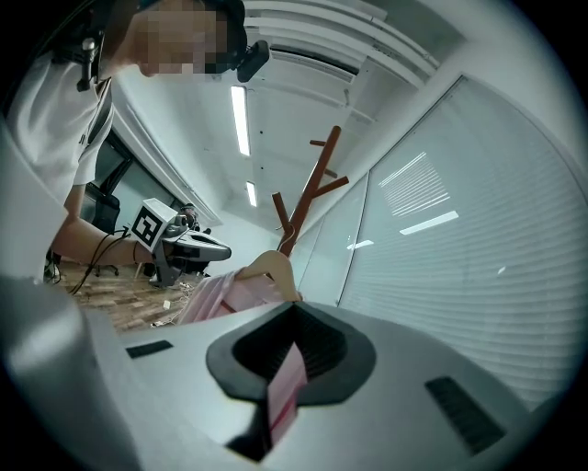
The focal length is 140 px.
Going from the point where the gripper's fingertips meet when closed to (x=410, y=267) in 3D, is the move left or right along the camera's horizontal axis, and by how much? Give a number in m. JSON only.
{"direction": "right", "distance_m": 0.462}

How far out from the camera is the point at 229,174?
147.09 inches

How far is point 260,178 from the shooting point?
3476 millimetres

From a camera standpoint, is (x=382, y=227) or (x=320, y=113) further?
(x=320, y=113)

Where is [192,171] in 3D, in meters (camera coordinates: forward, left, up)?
(2.741, 2.433, 1.472)

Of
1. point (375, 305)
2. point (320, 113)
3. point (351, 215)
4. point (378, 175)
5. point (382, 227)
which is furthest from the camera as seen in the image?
point (320, 113)

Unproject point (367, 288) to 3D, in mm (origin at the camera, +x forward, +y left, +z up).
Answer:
(632, -374, -284)

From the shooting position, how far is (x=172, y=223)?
21.2 centimetres

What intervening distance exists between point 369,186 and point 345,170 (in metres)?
0.976

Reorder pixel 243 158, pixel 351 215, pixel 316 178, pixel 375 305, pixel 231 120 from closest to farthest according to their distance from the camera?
pixel 316 178, pixel 375 305, pixel 351 215, pixel 231 120, pixel 243 158

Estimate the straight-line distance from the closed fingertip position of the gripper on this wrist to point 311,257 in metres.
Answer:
1.783

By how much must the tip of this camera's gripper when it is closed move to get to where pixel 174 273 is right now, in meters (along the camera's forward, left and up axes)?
(0.101, 0.218, -0.024)

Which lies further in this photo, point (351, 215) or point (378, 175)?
point (351, 215)

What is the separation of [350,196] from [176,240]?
1435 mm

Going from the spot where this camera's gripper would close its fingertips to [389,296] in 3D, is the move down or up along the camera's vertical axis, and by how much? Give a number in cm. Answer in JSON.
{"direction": "down", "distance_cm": 21.3}

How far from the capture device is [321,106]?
4.806 ft

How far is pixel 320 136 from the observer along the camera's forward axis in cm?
191.6

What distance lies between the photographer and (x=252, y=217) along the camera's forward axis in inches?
188.59

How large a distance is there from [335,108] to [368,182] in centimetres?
128.3

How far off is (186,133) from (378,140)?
10.998 feet

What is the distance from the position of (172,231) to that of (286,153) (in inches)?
108.48

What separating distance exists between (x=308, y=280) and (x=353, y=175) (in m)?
1.331

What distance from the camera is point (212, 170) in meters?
3.351

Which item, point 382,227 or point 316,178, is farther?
point 382,227

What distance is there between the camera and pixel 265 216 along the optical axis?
16.007 feet

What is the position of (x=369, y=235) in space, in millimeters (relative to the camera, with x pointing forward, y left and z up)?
(794, -470, -20)

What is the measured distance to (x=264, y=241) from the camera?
465.6cm
